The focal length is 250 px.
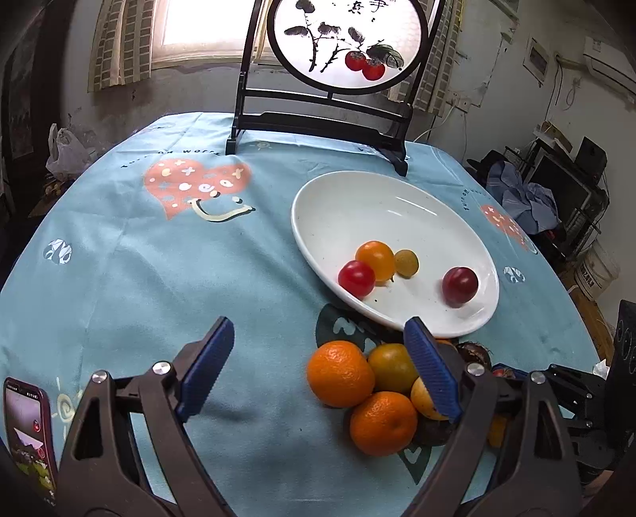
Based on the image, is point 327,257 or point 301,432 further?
point 327,257

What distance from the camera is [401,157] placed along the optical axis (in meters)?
0.47

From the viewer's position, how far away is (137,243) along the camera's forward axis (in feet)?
0.65

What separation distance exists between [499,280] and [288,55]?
52.7cm

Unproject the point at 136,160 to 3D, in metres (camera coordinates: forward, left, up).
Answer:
(0.291, 0.291, 0.147)

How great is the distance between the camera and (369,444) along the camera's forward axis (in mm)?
109

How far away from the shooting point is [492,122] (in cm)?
102.5

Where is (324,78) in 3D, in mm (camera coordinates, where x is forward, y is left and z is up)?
(385, -12, 335)

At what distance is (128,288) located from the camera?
16.4cm

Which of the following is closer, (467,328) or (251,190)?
(467,328)

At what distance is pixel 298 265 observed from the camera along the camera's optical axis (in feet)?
0.74

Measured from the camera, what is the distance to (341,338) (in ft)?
0.61

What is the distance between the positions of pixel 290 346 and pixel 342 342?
1.84 inches

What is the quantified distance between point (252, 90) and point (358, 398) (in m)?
0.48

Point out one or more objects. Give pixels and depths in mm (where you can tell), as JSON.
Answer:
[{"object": "white plate", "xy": [318, 222], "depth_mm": 270}, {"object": "phone", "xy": [30, 433]}, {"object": "small red tomato", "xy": [356, 278], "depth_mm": 193}, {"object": "little yellow-green fruit", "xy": [406, 262], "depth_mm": 233}, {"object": "orange tomato", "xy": [375, 260], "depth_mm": 212}, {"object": "round painted panel", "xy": [344, 43], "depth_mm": 331}]

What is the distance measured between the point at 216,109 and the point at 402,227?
1.00 metres

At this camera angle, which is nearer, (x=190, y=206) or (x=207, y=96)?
(x=190, y=206)

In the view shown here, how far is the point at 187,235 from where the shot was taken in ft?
0.73
